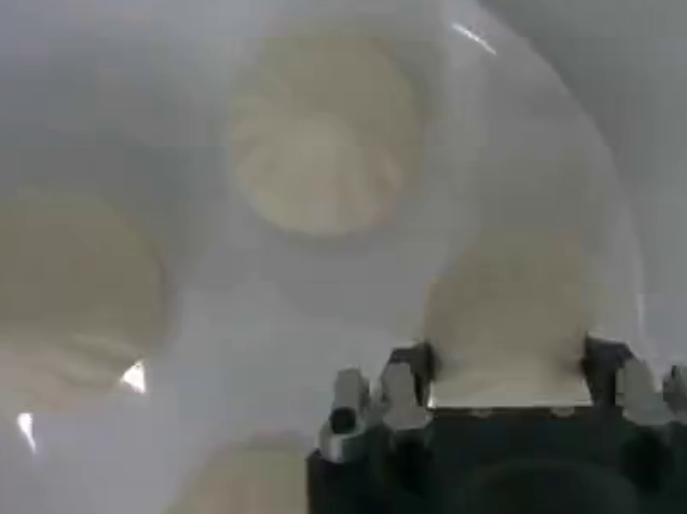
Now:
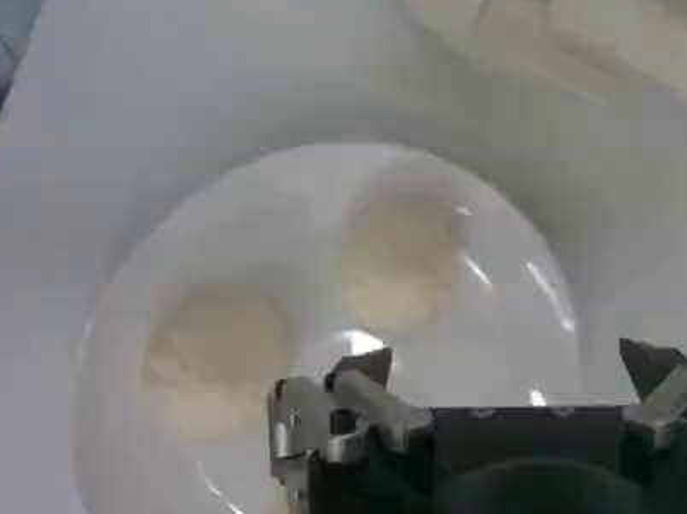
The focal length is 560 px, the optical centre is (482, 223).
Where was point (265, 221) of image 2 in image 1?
[93, 75]
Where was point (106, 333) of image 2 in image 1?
out of view
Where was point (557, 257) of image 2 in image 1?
[608, 131]
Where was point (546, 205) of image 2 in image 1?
[581, 49]
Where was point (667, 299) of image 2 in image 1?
out of view
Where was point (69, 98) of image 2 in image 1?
out of view
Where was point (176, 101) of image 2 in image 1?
out of view
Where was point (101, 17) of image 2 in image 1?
out of view
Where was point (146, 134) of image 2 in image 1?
out of view
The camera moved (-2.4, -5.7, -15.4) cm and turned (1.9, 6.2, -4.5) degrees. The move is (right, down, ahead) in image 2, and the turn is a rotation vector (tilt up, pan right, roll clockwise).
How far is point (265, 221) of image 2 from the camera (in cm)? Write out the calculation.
Same point in image 1: (93, 75)
Lens distortion: small
Corrected for the turn = (93, 75) rotated by (-1.9, -6.2, 4.5) degrees = (14, 48)
Disparity in x = 14 − 265 = -251 px
Pixels from centre = 14 − 482 = -468 px
Depth = (focal length × move right − pixels from centre × move ahead) ÷ disparity = (560 × (-2.4) − (-468) × (-15.4)) ÷ (-251) = (-1344 − 7207.2) ÷ (-251) = -8551.2 ÷ (-251) = 34.1 cm
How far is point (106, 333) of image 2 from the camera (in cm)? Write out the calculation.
Same point in image 1: out of view, so can't triangulate
Depth ≈ 30.7 cm
